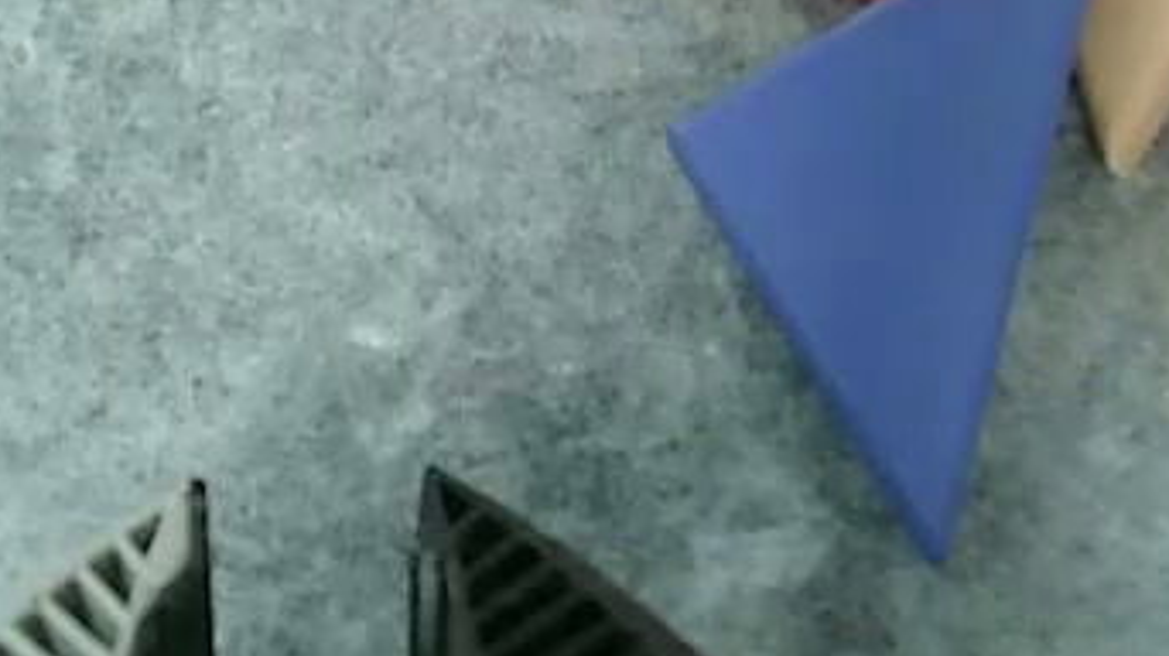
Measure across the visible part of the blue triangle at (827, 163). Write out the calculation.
Physical size ≈ 3.3 cm
Opposite edges: (679, 127), (1031, 214)
Size in the image = √((1031 - 679)² + (214 - 127)²) = 363 px
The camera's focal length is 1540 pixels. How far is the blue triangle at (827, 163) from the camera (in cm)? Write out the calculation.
Distance = focal length · physical size / size in the image = 1540 · 3.3 / 363 = 14.0 cm
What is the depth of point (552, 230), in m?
0.157
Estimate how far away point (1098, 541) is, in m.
0.148
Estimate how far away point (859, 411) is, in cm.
14.3
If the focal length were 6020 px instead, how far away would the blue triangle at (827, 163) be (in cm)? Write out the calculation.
Distance = focal length · physical size / size in the image = 6020 · 3.3 / 363 = 54.7 cm
